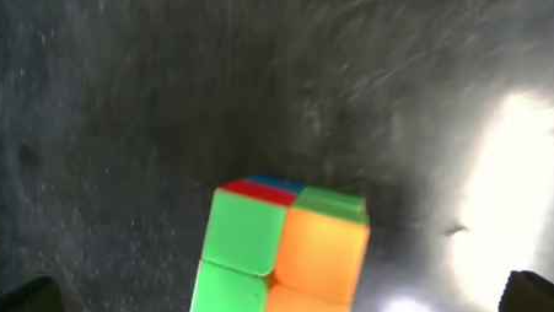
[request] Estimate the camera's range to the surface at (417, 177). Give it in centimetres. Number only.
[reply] 16.2
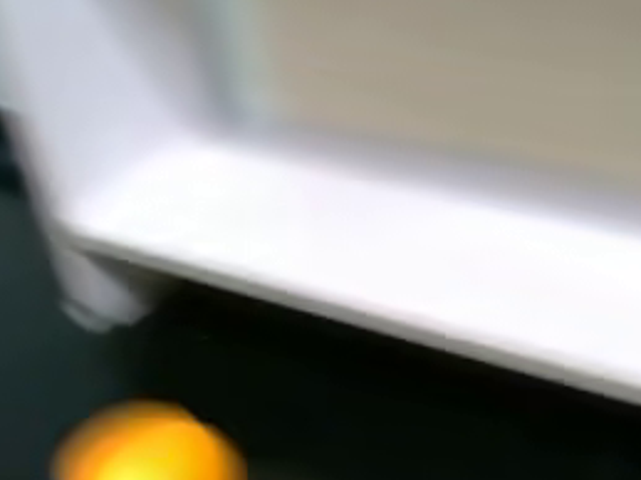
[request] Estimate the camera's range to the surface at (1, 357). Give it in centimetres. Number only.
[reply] 59.6
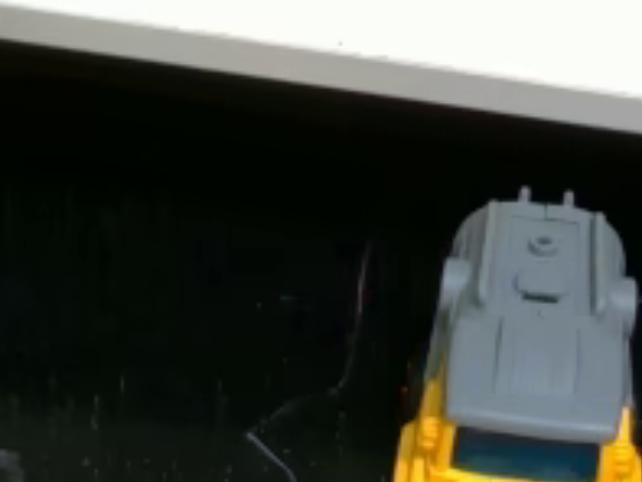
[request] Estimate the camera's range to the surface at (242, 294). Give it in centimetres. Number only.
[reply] 35.7
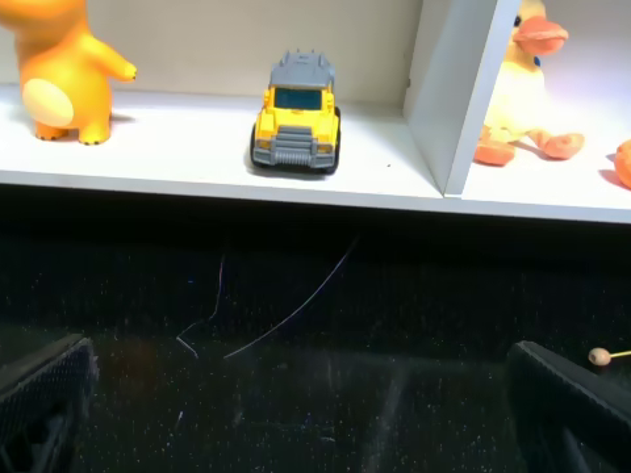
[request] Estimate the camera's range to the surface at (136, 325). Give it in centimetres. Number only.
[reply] 29.8
